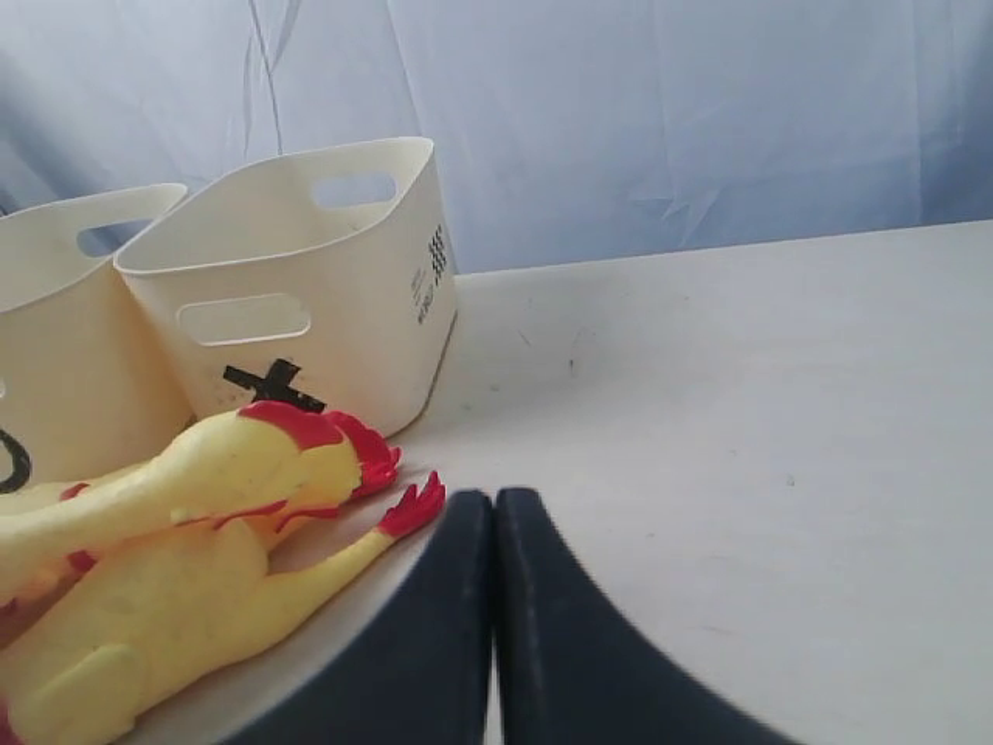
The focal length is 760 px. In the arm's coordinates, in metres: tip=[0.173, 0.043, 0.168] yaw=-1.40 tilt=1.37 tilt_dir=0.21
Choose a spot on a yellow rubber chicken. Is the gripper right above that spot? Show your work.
Yellow rubber chicken: at (183, 601)
Going straight down, the gripper lands: below the picture
Error right in the picture ~ -0.163 m
Error up in the picture ~ 0.141 m
Picture right, in the arm's axes = (cos(yaw), sin(yaw)) = (cos(-1.40), sin(-1.40)) = (0.170, -0.985)
Picture up, in the arm's axes = (-sin(yaw), cos(yaw)) = (0.985, 0.170)
Move = error right * picture right + error up * picture up = -0.163 * (0.170, -0.985) + 0.141 * (0.985, 0.170) = (0.111, 0.185) m
Goal = tip + move = (0.173, 0.043) + (0.111, 0.185) = (0.284, 0.228) m
Length of the move = sqrt(0.111**2 + 0.185**2) = 0.216 m
Lined up (within 0.02 m)? 0.216 >= 0.02, so no
